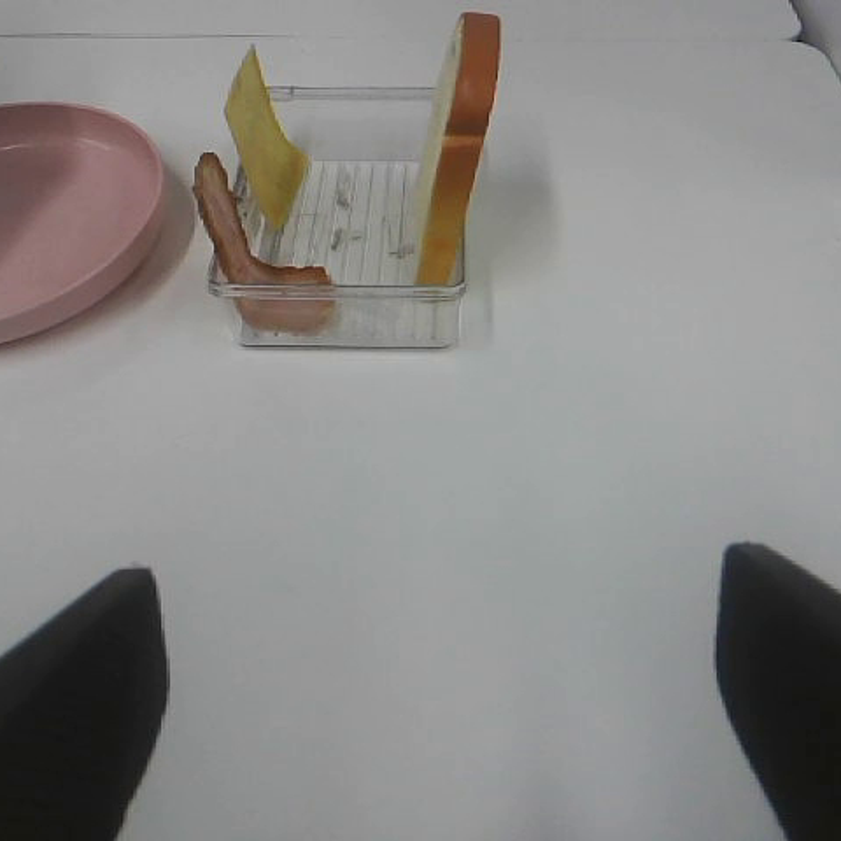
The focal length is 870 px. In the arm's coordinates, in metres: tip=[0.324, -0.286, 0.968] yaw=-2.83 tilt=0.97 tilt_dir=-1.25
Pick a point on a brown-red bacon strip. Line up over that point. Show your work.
Brown-red bacon strip: at (244, 254)
Going straight down, the gripper lands: below the image
Offset right in the image ≈ -0.091 m
Offset up in the image ≈ 0.278 m
Image right, in the arm's axes = (cos(yaw), sin(yaw)) = (cos(-2.83), sin(-2.83)) = (-0.952, -0.307)
Image up, in the arm's axes = (-sin(yaw), cos(yaw)) = (0.307, -0.952)
Move = offset right × image right + offset up × image up = -0.091 × (-0.952, -0.307) + 0.278 × (0.307, -0.952) = (0.172, -0.237) m
Target = tip + move = (0.324, -0.286) + (0.172, -0.237) = (0.496, -0.523) m
Distance to move = √(0.172² + (-0.237)²) = 0.293 m
Lined up before the move (within 0.02 m)? 0.293 ≥ 0.02, so no
